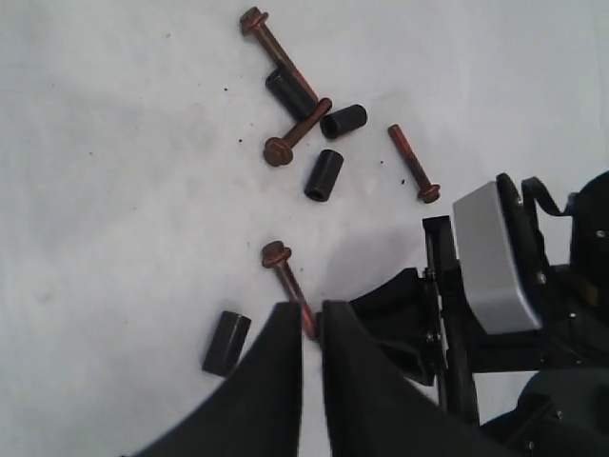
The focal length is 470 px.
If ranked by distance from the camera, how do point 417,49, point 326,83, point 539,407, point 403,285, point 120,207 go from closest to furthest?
point 120,207
point 403,285
point 326,83
point 417,49
point 539,407

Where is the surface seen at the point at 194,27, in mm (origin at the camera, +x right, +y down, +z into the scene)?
(-65, -107, 280)

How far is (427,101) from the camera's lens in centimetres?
42.4

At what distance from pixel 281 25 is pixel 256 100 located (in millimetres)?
60

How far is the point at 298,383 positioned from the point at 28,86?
202 mm

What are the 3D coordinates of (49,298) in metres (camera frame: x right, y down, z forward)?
(-0.118, 0.042, 0.219)

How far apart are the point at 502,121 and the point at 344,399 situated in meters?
0.493

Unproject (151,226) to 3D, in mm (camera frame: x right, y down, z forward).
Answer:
(-82, 10, 253)

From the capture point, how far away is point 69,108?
0.232 meters

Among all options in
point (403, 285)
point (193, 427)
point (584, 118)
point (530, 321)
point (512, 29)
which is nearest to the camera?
point (193, 427)

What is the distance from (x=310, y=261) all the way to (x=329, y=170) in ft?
0.207

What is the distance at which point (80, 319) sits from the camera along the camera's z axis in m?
0.227

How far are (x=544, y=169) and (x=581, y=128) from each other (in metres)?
0.139

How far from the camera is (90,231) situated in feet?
0.765

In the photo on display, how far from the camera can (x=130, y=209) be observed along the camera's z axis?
0.246m

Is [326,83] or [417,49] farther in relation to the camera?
[417,49]

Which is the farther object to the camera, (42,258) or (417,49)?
(417,49)

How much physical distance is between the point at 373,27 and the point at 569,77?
1.266ft

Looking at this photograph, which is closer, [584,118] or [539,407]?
[539,407]

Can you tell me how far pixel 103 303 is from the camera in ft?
0.768

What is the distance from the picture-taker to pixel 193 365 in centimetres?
26.1

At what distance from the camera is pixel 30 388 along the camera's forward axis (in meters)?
0.211

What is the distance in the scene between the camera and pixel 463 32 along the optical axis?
47.3cm
